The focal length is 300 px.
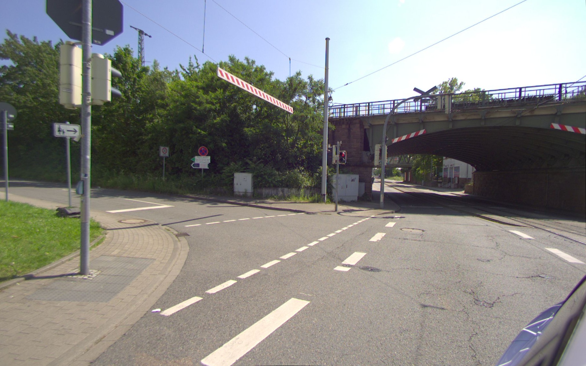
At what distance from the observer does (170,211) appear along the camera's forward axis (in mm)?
11501

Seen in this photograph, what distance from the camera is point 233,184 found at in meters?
18.2

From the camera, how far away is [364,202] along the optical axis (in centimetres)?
1905

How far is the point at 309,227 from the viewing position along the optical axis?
959cm

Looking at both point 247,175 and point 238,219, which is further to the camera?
point 247,175

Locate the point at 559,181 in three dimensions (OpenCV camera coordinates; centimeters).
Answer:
(1940, 13, 2171)

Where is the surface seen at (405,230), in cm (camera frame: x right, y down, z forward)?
(362, 152, 942)

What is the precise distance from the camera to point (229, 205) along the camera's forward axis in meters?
14.6

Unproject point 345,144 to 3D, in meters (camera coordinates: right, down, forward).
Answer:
(4.20, -2.51, 22.35)

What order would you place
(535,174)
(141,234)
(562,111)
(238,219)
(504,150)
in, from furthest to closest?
(504,150), (535,174), (562,111), (238,219), (141,234)

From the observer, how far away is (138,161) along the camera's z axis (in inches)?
914

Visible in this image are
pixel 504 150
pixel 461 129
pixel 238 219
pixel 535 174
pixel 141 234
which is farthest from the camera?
pixel 504 150

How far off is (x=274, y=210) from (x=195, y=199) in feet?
17.7

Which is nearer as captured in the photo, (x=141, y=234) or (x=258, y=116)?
(x=141, y=234)

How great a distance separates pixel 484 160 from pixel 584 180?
48.9ft

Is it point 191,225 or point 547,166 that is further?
point 547,166

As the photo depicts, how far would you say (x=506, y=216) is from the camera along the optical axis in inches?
517

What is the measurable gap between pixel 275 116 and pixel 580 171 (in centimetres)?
2004

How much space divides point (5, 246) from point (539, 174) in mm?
31299

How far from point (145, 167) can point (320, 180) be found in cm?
1303

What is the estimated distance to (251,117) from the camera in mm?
20474

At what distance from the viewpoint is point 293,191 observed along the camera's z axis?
1847 centimetres

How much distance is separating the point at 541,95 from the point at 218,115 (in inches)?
780
